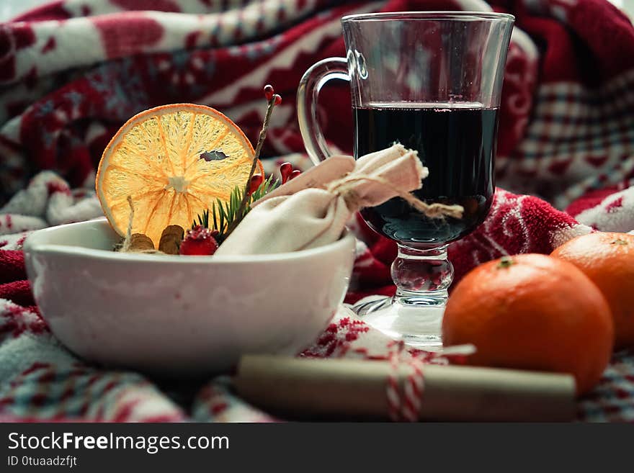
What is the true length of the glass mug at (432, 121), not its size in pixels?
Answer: About 15.7cm, I think.
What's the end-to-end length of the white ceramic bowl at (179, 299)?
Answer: I make the white ceramic bowl at (179, 299) about 11.3cm.
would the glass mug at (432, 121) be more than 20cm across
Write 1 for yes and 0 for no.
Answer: 0
